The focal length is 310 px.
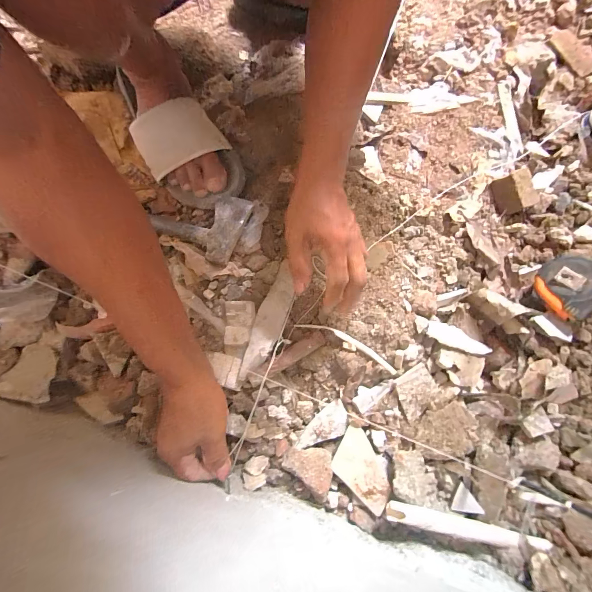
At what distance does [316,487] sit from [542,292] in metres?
0.357

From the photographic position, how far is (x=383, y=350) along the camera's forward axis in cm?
38.0

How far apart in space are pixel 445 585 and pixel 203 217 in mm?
490

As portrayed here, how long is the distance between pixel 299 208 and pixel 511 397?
0.339 m

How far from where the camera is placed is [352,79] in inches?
10.75

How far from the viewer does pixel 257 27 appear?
519 mm

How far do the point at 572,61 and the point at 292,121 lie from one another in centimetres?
48.0

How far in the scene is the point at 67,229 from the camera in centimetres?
21.9

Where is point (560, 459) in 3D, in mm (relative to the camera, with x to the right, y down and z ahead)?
(321, 199, 376)

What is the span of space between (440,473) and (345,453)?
11.6 centimetres

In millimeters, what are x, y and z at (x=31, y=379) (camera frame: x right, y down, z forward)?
(-306, 97, 357)

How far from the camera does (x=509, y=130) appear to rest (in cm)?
48.4

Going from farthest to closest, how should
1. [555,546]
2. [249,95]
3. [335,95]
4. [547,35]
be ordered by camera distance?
[547,35] → [249,95] → [555,546] → [335,95]

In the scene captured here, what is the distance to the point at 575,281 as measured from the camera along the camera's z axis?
36.3 cm

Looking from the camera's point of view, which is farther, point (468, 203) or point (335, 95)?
point (468, 203)

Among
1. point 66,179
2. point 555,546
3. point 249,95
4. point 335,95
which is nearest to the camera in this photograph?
point 66,179

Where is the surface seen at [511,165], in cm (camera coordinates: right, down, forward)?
(32.4, -19.6, 46.6)

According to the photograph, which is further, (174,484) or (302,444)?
(302,444)

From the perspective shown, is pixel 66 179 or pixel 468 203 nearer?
pixel 66 179

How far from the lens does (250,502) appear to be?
1.044 ft

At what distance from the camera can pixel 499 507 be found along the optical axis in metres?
0.369

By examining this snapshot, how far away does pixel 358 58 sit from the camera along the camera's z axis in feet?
0.874

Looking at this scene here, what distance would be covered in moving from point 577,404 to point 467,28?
611mm
